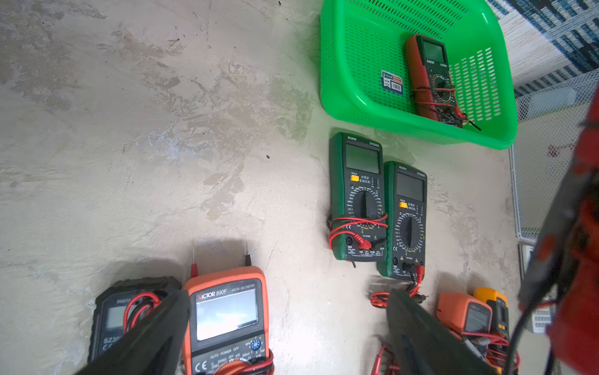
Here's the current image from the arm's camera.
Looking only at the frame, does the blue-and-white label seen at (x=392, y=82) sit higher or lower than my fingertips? higher
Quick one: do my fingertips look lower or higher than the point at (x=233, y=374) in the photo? higher
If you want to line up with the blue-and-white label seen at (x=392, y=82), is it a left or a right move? right
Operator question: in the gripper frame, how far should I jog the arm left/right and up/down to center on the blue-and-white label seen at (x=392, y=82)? right by 186 millimetres, then up by 67 millimetres
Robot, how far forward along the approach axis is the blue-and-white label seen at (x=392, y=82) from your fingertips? roughly 361 millimetres
